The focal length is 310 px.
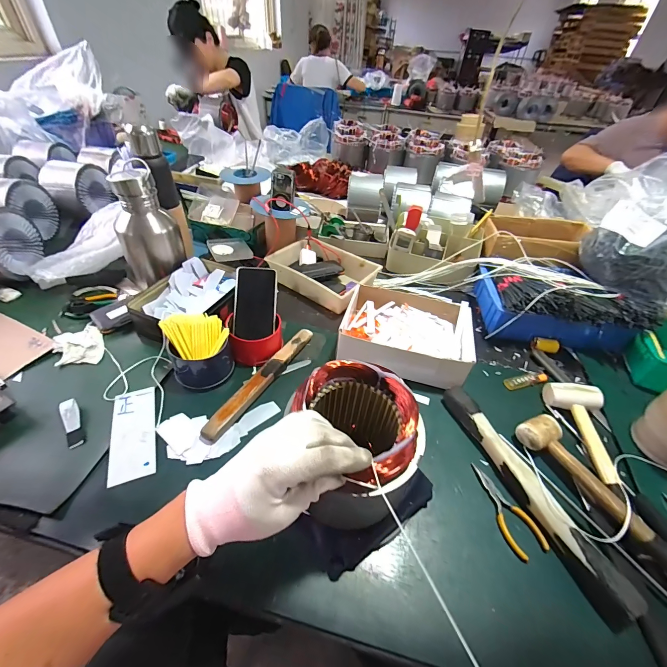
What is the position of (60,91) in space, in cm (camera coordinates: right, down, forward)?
(-98.9, -87.7, 113.5)

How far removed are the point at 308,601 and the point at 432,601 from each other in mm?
142

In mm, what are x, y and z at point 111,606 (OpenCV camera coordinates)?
(-171, 210, 242)

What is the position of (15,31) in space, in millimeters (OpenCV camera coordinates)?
(-1616, -1535, 1590)

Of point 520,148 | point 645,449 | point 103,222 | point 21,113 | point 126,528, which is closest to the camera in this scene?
point 126,528

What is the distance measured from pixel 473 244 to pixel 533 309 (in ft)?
0.899

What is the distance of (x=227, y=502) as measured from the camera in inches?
10.14

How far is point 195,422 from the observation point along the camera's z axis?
0.491 meters

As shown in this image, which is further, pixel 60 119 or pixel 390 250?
pixel 60 119

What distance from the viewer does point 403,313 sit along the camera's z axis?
65.5cm

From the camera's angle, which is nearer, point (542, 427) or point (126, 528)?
point (126, 528)

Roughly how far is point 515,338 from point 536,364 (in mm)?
71

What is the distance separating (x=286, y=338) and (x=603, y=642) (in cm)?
60.4

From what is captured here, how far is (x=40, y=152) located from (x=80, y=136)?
15.4 cm

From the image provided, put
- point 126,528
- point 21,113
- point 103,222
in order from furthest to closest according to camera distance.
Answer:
1. point 21,113
2. point 103,222
3. point 126,528

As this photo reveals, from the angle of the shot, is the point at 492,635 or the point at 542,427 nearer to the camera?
the point at 492,635

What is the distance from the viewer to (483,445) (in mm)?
487

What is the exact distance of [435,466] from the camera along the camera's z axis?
0.469 metres

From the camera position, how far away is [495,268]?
28.74 inches

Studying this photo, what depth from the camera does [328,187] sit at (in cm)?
123.1

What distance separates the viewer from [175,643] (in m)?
0.451

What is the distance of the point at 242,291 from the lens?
0.602m

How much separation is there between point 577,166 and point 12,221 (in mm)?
2389
